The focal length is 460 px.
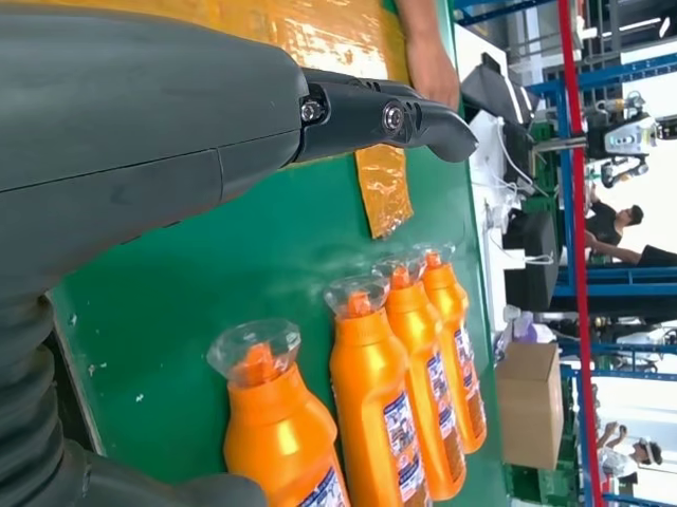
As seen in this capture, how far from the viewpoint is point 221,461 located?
1.071 feet

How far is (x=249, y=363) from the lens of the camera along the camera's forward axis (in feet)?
1.03

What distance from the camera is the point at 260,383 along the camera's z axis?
31.7cm

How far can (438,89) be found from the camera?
722 millimetres

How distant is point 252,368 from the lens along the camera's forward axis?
12.38 inches

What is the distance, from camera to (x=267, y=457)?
311 mm
